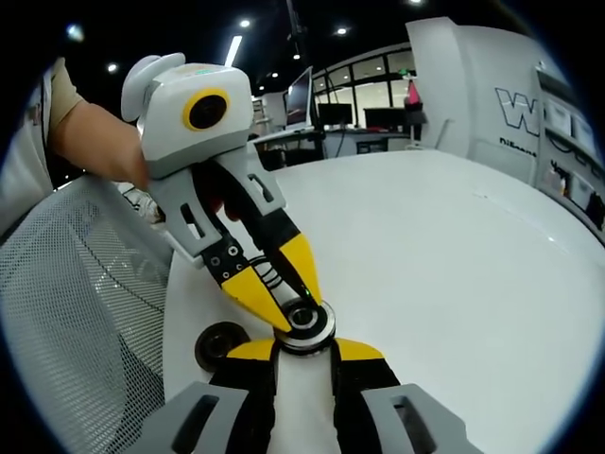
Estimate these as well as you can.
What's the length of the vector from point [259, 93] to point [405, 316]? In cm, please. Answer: about 503.5 cm
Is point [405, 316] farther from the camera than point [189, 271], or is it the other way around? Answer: point [189, 271]
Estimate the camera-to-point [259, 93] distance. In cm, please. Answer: about 363.1 cm
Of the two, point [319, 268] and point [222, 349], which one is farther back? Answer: point [319, 268]
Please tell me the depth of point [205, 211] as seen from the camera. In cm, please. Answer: about 10.6 cm
